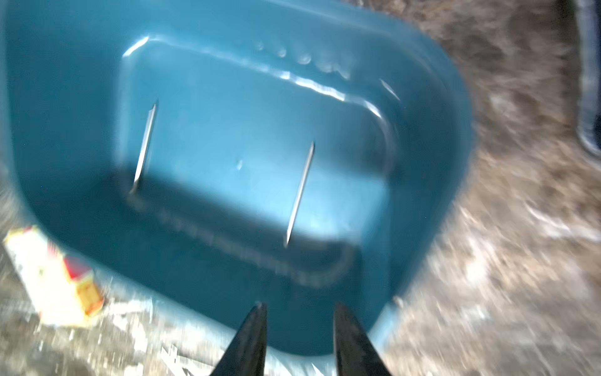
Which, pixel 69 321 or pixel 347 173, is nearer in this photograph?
pixel 347 173

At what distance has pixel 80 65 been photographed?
0.494ft

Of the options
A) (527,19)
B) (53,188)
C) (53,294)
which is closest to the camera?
(527,19)

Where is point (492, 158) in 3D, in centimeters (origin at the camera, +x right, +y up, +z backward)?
(12.6, 2.1, -13.5)

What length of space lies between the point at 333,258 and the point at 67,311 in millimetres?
291

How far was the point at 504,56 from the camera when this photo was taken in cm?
12.3

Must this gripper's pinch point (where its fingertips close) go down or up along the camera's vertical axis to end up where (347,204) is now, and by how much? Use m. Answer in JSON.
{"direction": "up", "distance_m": 0.043}

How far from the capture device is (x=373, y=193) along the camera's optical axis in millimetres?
151

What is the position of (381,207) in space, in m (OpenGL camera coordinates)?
(0.059, -0.010, -0.149)

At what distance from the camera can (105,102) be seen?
0.565 feet

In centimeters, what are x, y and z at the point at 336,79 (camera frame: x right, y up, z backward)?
(2.6, 7.0, -14.0)

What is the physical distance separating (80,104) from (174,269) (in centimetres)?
13.5

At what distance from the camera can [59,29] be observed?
0.133 m

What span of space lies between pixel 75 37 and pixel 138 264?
0.151m

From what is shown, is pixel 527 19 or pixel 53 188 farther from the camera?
pixel 53 188

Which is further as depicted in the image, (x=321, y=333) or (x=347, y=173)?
(x=347, y=173)

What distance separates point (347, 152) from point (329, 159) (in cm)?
1.4

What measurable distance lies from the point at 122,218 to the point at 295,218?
146mm

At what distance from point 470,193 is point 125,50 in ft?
0.902

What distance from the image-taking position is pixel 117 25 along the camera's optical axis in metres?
0.154

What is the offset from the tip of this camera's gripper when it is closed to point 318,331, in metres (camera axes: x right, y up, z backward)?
(0.013, -0.031, -0.038)

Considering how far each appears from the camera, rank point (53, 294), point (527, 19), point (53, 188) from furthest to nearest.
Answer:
point (53, 294)
point (53, 188)
point (527, 19)

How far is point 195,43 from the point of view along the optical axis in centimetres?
15.5

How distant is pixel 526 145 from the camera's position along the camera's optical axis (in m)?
0.130

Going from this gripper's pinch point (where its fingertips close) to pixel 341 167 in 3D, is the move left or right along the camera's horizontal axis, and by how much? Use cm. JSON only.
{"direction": "right", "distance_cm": 3.1}

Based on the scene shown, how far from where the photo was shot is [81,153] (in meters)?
0.163

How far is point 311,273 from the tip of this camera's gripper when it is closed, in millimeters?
78
